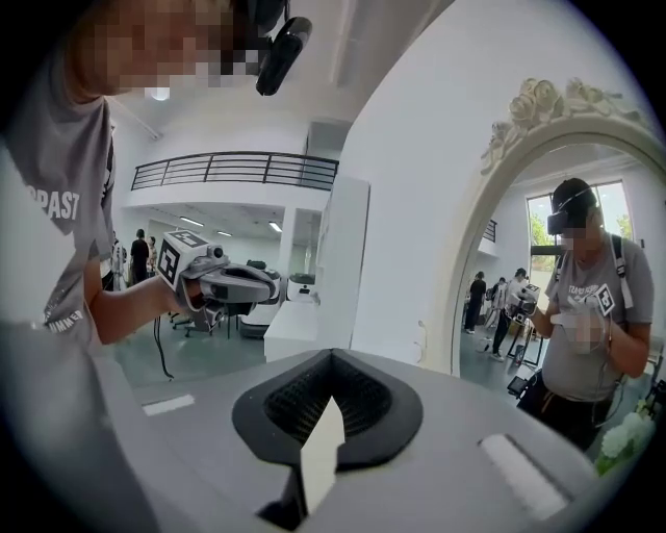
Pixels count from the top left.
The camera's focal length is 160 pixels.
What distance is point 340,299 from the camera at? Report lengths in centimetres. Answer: around 110.2 centimetres
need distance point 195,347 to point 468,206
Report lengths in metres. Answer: around 2.978 metres
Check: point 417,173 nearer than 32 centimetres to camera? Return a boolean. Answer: false
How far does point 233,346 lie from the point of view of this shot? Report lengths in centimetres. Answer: around 197.5 centimetres
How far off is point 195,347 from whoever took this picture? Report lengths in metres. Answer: around 1.686 metres
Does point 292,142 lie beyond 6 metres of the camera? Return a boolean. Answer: false
